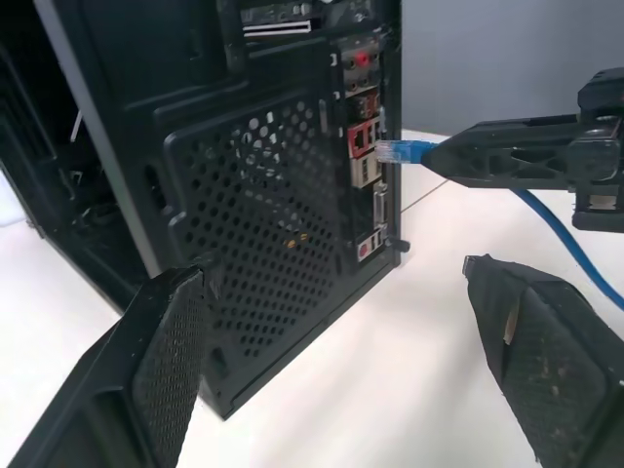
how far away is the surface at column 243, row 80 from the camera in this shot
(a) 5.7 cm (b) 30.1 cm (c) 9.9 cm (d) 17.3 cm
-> (d)
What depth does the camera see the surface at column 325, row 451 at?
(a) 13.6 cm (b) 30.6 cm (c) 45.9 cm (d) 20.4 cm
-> (d)
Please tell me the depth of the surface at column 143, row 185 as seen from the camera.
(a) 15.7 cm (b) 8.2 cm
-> (a)
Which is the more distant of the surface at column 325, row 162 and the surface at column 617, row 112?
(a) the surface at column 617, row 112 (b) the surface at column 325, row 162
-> (b)
